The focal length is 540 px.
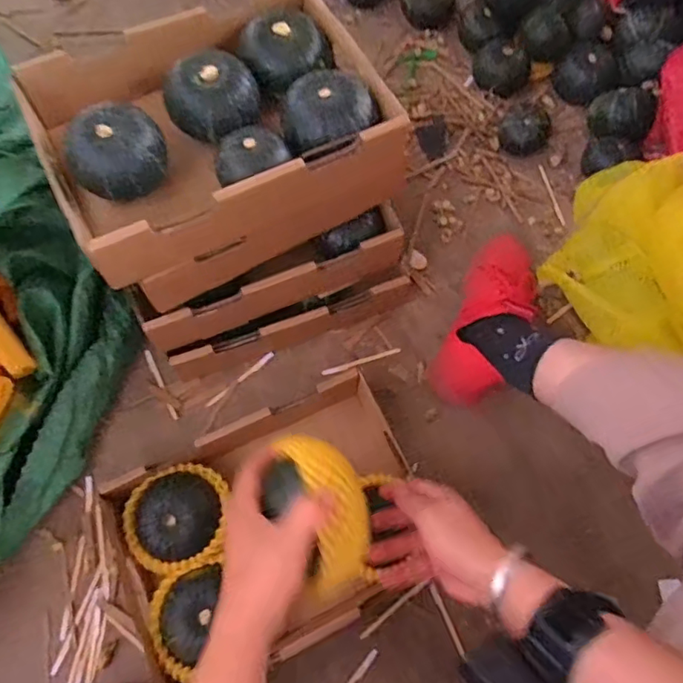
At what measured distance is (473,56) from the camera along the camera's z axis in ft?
3.061

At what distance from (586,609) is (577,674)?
1.55 inches

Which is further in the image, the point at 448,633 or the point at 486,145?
the point at 486,145

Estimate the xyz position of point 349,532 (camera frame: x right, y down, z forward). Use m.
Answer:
(0.005, 0.133, 0.379)

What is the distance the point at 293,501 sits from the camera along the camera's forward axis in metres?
0.383

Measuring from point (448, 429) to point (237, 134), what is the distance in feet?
1.387

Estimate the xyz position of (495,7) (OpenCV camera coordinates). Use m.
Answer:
(0.253, -0.550, 0.893)

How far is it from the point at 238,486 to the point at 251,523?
0.039 m

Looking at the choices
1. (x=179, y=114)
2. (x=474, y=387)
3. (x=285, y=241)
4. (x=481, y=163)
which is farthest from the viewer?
(x=481, y=163)

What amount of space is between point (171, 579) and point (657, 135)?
87.2 cm

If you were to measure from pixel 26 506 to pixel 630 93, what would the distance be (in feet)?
3.207

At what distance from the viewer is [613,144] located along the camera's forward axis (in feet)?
2.580

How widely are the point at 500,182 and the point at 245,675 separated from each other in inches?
28.67

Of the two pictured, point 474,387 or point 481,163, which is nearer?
point 474,387

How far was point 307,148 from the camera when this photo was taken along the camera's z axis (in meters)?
0.502

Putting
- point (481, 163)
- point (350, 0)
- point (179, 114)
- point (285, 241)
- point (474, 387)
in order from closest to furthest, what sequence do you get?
point (179, 114)
point (285, 241)
point (474, 387)
point (481, 163)
point (350, 0)

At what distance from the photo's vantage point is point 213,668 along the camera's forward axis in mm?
321

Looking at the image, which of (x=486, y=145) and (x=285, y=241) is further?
(x=486, y=145)

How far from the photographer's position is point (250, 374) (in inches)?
27.34

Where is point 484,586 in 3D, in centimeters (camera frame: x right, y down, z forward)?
(10.4, 17.9, 39.6)

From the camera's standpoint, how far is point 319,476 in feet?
1.274

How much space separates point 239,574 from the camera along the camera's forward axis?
1.193ft

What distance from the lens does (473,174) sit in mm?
825
